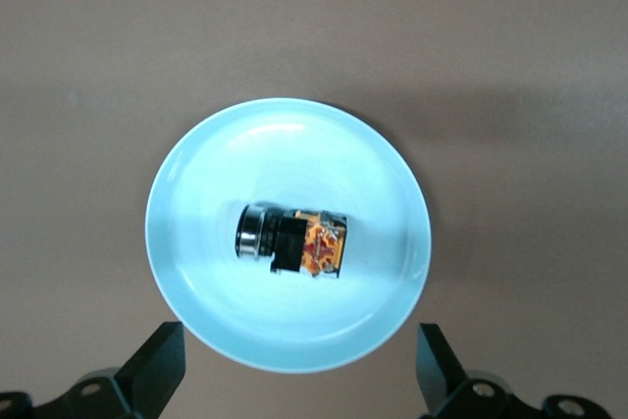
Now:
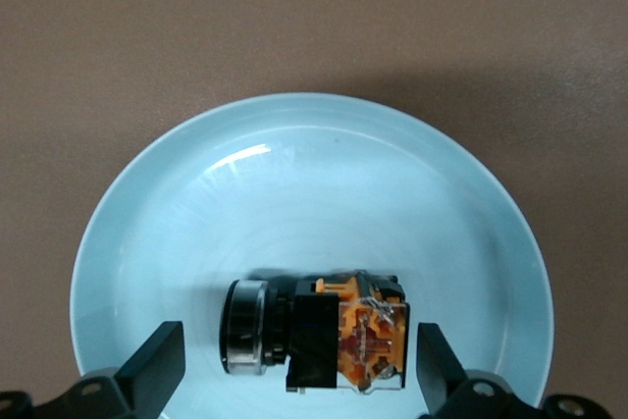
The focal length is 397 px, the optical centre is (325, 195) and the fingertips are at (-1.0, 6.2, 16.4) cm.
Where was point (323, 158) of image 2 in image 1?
[311, 138]
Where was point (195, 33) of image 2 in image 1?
[241, 47]
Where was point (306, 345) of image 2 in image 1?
[285, 246]
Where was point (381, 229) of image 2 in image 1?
[341, 187]
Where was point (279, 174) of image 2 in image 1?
[283, 144]
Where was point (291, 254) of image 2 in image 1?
[284, 194]
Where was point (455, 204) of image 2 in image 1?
[385, 177]
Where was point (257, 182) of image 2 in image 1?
[268, 148]
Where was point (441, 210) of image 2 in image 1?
[377, 180]
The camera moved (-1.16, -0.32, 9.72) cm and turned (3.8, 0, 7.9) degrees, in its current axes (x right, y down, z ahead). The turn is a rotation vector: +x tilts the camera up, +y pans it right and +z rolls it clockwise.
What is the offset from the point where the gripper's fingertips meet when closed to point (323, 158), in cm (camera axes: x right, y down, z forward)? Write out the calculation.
Match in image 1: (311, 138)
Lens distortion: small
Corrected for the turn = (311, 138) rotated by (-3.8, 0, -7.9) degrees = (305, 167)
Parallax in x = 305 - 323 = -18 px
Pixels from centre = 305 - 325 = -20 px
Depth = (focal length * move right - pixels from centre * move ahead) / parallax = (397 * (-1.16) - (-20) * 9.72) / (-18) = (-460.52 - (-194.4)) / (-18) = -266.12 / (-18) = 14.8 cm
Right of the camera = (x - centre x) * depth / focal length = (323 - 325) * 14.8 / 397 = -0.1 cm
Down from the camera = (y - centre y) * depth / focal length = (158 - 195) * 14.8 / 397 = -1.4 cm
From the fingertips = (right, down, depth) - fingertips = (-0.1, -1.4, 14.8) - (-1.0, 6.2, 16.4) = (0.9, -7.6, -1.6) cm
Is that point where the fingertips would close? no
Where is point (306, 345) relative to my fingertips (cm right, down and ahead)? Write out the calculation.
Match in image 1: (285, 246)
Lens distortion: small
Corrected for the turn = (285, 246) rotated by (-3.8, 0, -7.9) degrees = (294, 278)
Parallax in y = 278 - 345 = -67 px
Pixels from centre = 278 - 195 = 83 px
Depth = (focal length * move down - pixels from centre * move ahead) / parallax = (397 * (-0.32) - 83 * 9.72) / (-67) = (-127.04 - 806.76) / (-67) = -933.8 / (-67) = 13.9 cm
Right of the camera = (x - centre x) * depth / focal length = (306 - 325) * 13.9 / 397 = -0.7 cm
Down from the camera = (y - centre y) * depth / focal length = (345 - 195) * 13.9 / 397 = 5.3 cm
From the fingertips = (right, down, depth) - fingertips = (-0.7, 5.3, 13.9) - (-1.0, 6.2, 16.4) = (0.3, -0.9, -2.5) cm
Is that point where the fingertips would close? maybe
